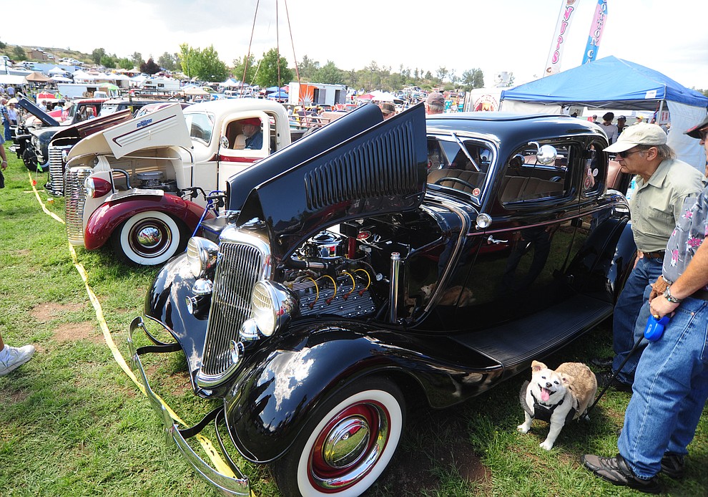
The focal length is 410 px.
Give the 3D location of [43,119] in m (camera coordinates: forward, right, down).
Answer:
(11.89, -9.04, -3.75)

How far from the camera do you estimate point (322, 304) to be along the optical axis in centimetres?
263

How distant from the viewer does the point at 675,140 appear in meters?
9.68

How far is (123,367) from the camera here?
10.2 feet

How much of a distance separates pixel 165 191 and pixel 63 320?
2.49 m

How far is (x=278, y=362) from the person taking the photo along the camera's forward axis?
2008 mm

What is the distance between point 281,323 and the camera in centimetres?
211

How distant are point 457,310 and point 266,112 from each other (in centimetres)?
473

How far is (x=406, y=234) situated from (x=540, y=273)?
1.28m

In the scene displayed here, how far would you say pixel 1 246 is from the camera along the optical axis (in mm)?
5531

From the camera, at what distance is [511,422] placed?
109 inches

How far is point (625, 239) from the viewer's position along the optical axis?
3.67 metres

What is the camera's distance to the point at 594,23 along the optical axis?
12609mm

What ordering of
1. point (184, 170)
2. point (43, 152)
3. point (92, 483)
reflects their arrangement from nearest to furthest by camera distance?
point (92, 483) < point (184, 170) < point (43, 152)

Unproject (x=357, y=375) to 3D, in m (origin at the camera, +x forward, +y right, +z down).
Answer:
(1.96, 0.02, 0.61)

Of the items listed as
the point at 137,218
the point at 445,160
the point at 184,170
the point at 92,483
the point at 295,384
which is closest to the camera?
the point at 295,384

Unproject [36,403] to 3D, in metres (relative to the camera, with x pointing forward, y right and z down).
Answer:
(2.80, -2.17, 1.06)

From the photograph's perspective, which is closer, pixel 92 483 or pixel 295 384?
pixel 295 384

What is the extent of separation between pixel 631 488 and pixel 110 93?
36.2 metres

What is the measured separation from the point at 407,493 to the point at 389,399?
0.57 meters

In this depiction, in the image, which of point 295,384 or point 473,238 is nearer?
point 295,384

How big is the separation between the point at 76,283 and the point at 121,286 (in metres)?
0.53

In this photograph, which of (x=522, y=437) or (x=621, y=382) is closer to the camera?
(x=522, y=437)
